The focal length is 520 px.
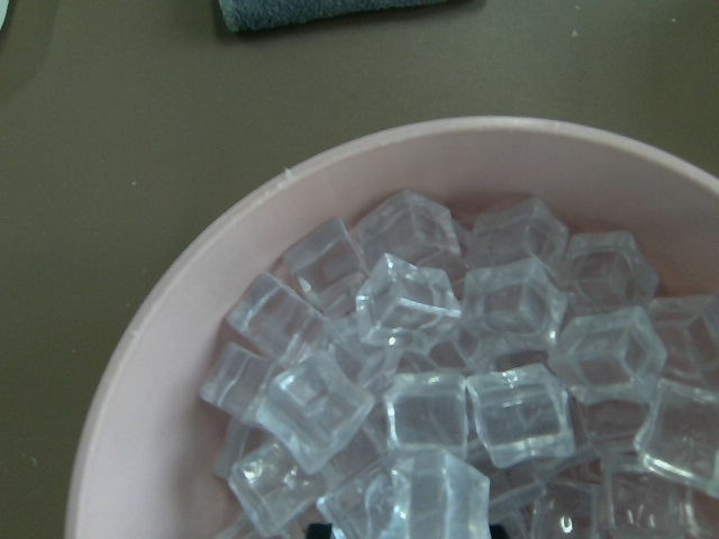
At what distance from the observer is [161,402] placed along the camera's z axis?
0.475 ft

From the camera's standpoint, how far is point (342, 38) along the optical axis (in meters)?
0.24

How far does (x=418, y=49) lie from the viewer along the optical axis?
0.782 ft

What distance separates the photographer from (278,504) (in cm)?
15.3

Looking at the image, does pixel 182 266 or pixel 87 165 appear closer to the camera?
pixel 182 266

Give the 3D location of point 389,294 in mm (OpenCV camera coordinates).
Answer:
(8, 8, 154)

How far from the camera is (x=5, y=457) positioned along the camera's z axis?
21.7cm

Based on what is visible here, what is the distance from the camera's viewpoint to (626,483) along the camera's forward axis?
0.15 meters

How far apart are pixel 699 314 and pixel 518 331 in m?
0.05

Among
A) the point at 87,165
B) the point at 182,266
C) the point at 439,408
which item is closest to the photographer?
the point at 182,266

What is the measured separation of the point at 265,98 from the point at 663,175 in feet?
0.55

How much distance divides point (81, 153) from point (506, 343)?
201 millimetres

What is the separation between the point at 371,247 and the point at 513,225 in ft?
0.15

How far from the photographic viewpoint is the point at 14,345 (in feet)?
0.73

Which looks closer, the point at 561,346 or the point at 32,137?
the point at 561,346

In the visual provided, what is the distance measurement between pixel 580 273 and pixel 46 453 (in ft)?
0.72

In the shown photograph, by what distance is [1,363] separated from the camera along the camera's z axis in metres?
0.22

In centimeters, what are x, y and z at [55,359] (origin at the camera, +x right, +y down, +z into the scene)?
(-13.1, 4.0, 22.3)

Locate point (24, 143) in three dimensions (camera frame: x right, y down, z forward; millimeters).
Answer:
(-153, -57, 235)

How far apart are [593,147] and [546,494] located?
0.11 meters

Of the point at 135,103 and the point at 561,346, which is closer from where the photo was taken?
the point at 561,346

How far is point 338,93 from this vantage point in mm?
236

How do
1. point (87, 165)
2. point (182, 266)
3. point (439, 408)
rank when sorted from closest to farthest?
1. point (182, 266)
2. point (439, 408)
3. point (87, 165)
